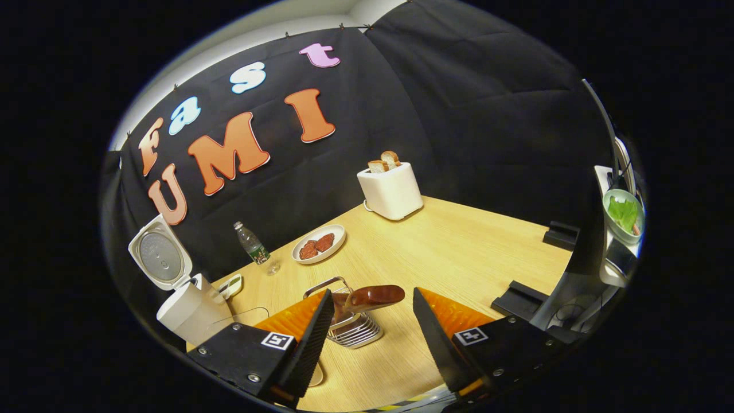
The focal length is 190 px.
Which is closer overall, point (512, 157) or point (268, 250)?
point (512, 157)

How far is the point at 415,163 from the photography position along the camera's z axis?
85.9cm

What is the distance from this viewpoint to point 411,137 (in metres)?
0.82

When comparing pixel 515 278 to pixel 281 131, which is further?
pixel 281 131

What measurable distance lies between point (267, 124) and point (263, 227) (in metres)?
0.51

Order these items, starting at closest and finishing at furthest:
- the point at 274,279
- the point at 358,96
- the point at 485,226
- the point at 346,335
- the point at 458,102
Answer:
the point at 346,335, the point at 485,226, the point at 274,279, the point at 458,102, the point at 358,96

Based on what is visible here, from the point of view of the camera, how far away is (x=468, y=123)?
24.16 inches

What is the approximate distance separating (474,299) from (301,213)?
72.0 cm

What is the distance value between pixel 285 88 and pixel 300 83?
0.07m

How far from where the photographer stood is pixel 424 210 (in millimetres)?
505

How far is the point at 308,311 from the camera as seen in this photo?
10.6 cm

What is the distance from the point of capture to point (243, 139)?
584 mm

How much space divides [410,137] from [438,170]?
24.7 cm

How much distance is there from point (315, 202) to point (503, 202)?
83.2 centimetres

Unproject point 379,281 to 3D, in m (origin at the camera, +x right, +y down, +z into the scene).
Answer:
(0.020, 0.153, 0.321)

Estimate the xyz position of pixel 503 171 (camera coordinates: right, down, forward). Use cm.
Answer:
(55.7, -18.1, 59.2)

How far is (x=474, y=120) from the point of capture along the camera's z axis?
0.58 m

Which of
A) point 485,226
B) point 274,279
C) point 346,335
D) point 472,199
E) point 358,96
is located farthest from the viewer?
point 472,199

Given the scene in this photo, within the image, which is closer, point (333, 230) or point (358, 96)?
point (333, 230)

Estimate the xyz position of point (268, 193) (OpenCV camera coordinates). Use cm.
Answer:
(-42.5, -8.3, 68.6)

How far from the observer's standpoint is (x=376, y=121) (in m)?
0.75

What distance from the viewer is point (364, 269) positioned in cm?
37.4

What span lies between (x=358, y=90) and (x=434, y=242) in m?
0.81
